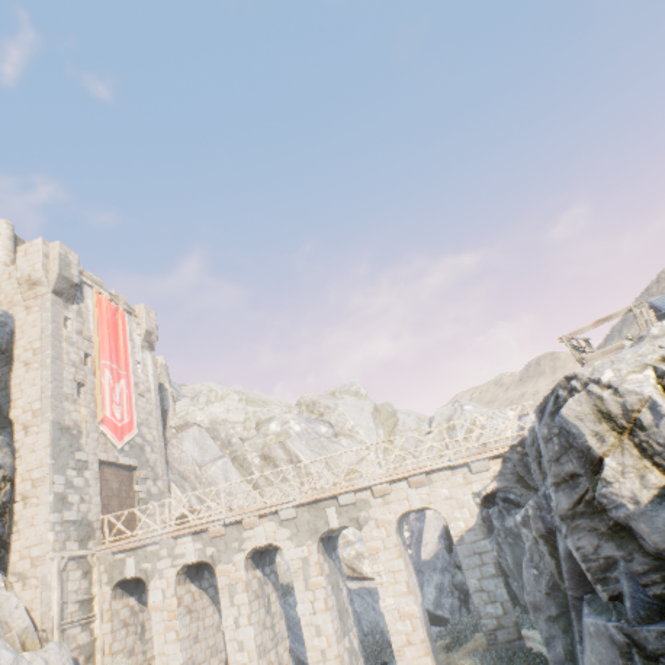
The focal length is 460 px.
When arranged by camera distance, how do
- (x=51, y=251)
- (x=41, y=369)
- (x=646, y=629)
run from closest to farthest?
(x=646, y=629) → (x=41, y=369) → (x=51, y=251)

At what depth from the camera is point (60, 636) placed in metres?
15.4

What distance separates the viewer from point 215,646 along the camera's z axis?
19.0m

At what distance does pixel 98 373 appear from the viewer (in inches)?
882

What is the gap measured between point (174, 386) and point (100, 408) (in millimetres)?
17341

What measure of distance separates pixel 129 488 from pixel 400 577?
1435 cm

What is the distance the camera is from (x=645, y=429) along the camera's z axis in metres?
8.47

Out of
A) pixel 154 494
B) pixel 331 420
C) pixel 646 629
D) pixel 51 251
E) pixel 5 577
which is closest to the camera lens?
pixel 646 629

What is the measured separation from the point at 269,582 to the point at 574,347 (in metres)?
15.3

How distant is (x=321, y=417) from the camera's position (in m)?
41.4

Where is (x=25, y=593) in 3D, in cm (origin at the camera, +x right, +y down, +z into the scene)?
(-1161, 987, 1607)

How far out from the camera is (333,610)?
16721 mm

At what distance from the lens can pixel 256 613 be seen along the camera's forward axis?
676 inches

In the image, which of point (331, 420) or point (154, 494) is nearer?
point (154, 494)

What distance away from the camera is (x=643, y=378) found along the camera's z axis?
8.74 metres

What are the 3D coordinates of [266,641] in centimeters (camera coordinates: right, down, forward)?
(-260, 1197, 1727)

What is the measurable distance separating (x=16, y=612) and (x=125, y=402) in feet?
36.7

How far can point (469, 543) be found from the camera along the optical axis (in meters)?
16.2

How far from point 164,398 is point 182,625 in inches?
777

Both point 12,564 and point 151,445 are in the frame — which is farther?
point 151,445

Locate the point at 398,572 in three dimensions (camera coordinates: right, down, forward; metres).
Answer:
(2.25, 8.50, 16.27)

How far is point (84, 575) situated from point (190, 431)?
15.3 meters
